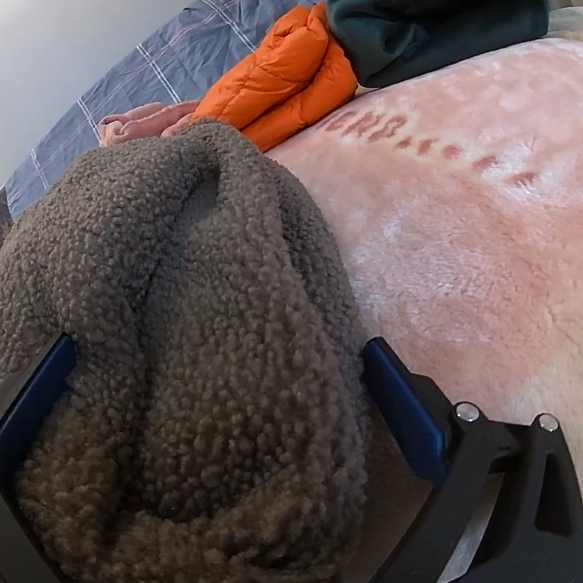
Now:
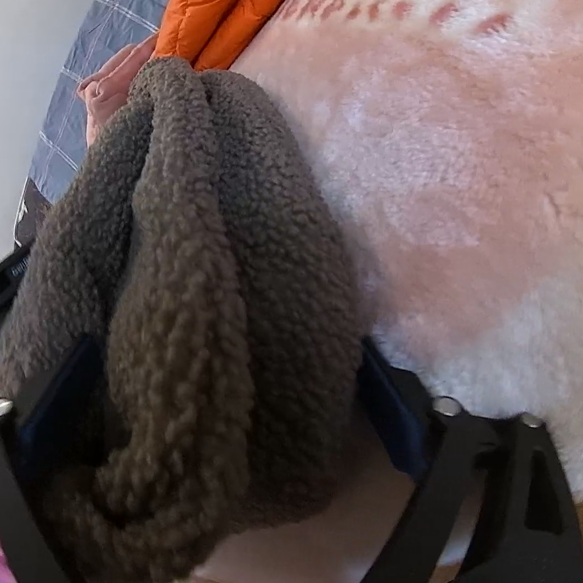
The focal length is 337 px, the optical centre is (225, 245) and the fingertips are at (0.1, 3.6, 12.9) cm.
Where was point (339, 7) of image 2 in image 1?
[389, 135]
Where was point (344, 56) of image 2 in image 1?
[389, 177]
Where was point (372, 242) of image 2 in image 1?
[390, 337]
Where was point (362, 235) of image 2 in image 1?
[380, 330]
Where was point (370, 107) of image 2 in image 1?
[407, 224]
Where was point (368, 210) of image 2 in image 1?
[390, 310]
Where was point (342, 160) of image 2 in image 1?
[371, 264]
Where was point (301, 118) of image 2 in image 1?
[332, 219]
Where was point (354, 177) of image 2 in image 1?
[381, 280]
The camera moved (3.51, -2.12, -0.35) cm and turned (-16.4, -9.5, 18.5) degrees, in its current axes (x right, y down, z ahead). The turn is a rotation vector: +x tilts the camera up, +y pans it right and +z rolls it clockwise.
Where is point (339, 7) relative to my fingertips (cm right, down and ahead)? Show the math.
In image 1: (389, 135)
Lens distortion: large, but it has little effect on this depth
Without the rotation = (389, 135) rotated by (16.4, 9.5, -18.5) degrees = (428, -81)
Disparity in x = 428 − 339 = 89 px
Pixels from centre = 428 − 225 = 203 px
Depth = (focal length × move right − pixels from centre × move ahead) / disparity = (337 × 3.51 − 203 × (-0.35)) / 89 = (1182.87 − (-71.05)) / 89 = 1253.92 / 89 = 14.1 cm
Right of the camera ≈ 6.2 cm
Down from the camera ≈ -13.0 cm
Offset = (right, down, depth) − fingertips = (6.2, -13.0, 14.1) − (0.1, 3.6, 12.9) = (6.1, -16.6, 1.2) cm
Would the fingertips close on that exact spot? no
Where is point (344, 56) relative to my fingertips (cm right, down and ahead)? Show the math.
In image 1: (389, 177)
Lens distortion: large, but it has little effect on this depth
Without the rotation = (389, 177) rotated by (16.4, 9.5, -18.5) degrees = (438, -20)
Disparity in x = 438 − 344 = 94 px
Pixels from centre = 438 − 225 = 213 px
Depth = (focal length × move right − pixels from centre × move ahead) / disparity = (337 × 3.51 − 213 × (-0.35)) / 94 = (1182.87 − (-74.55)) / 94 = 1257.42 / 94 = 13.4 cm
Right of the camera ≈ 5.6 cm
Down from the camera ≈ -9.0 cm
Offset = (right, down, depth) − fingertips = (5.6, -9.0, 13.4) − (0.1, 3.6, 12.9) = (5.5, -12.6, 0.5) cm
Would the fingertips close on that exact spot? no
